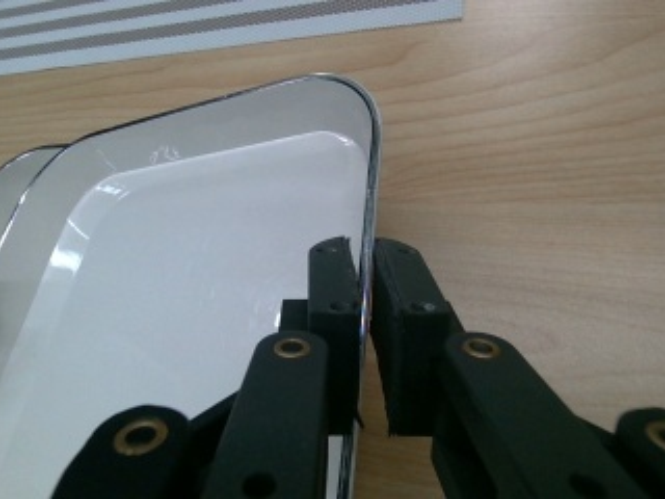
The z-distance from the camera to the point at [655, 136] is 155 mm.
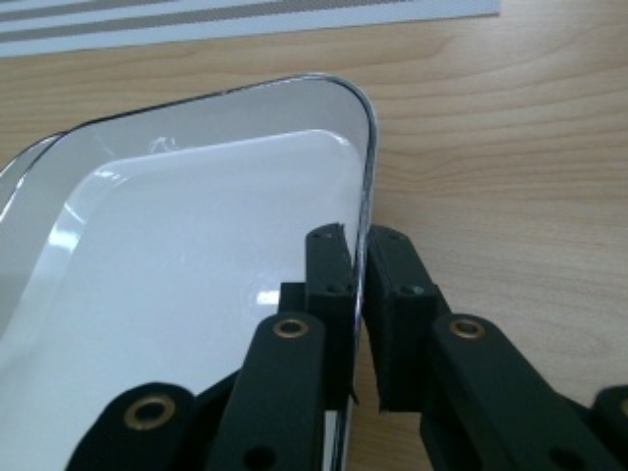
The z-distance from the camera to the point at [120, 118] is 176 mm.
